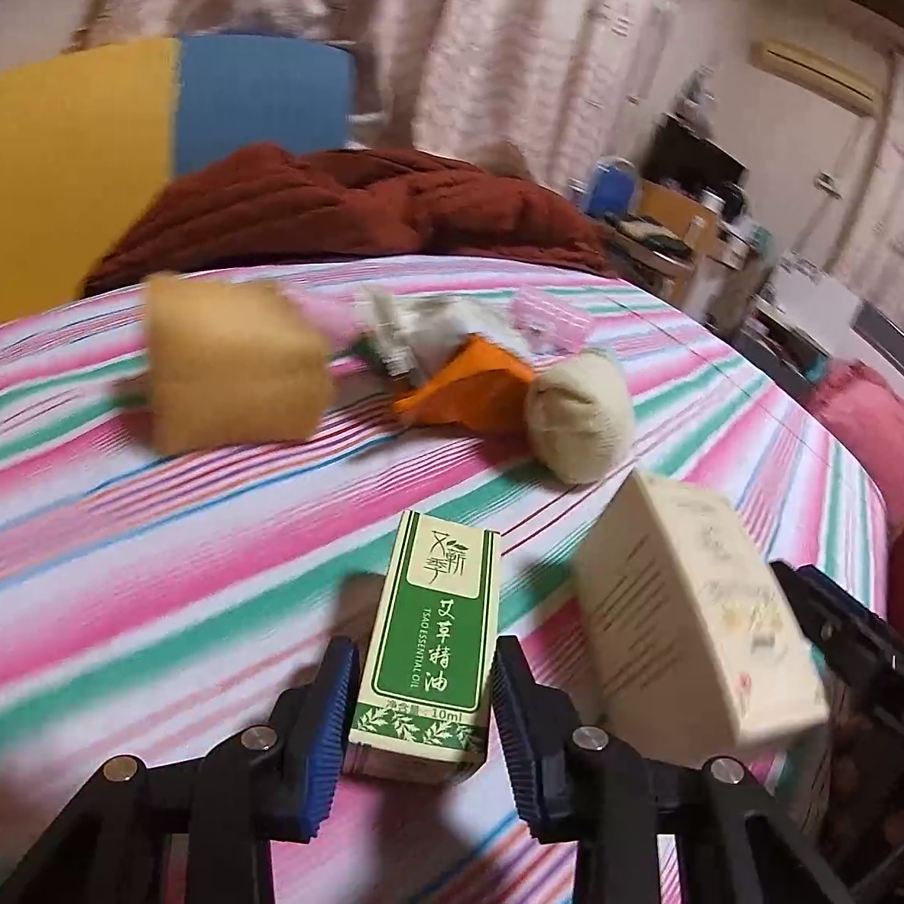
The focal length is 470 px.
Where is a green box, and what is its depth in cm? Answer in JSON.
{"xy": [429, 647], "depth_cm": 10.9}
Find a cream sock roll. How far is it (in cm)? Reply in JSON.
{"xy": [578, 418], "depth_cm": 19.0}
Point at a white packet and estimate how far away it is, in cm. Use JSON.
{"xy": [426, 326], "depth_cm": 19.5}
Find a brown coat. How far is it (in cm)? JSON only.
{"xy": [357, 204], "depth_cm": 33.5}
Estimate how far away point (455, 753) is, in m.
0.10
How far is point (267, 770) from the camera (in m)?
0.07
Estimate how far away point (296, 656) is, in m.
0.13
